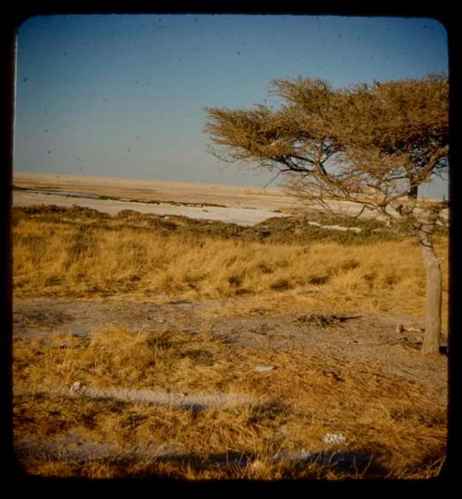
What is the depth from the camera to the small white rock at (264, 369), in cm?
412.9
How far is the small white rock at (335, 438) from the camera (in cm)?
287.1
